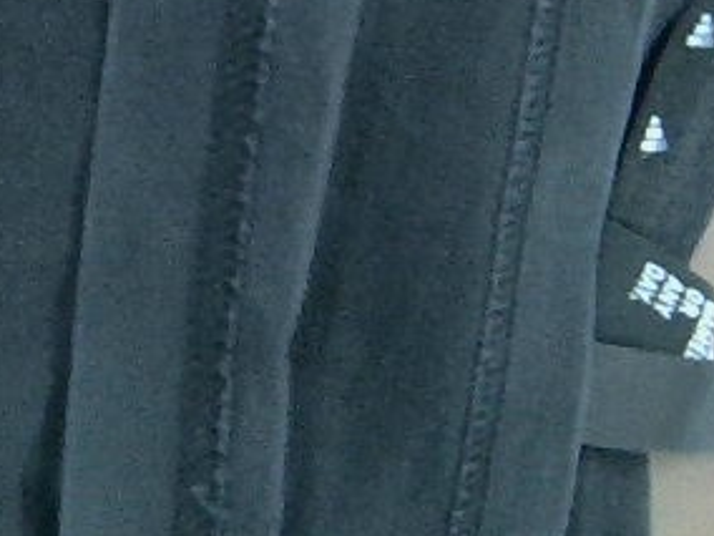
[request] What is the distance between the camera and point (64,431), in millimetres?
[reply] That's 166 mm.
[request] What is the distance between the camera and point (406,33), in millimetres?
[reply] That's 178 mm.
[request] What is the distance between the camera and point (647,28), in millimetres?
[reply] That's 190 mm.
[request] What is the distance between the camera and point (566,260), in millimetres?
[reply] That's 189 mm.
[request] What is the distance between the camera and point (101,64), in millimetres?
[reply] That's 159 mm.
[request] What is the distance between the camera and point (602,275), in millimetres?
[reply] That's 195 mm.
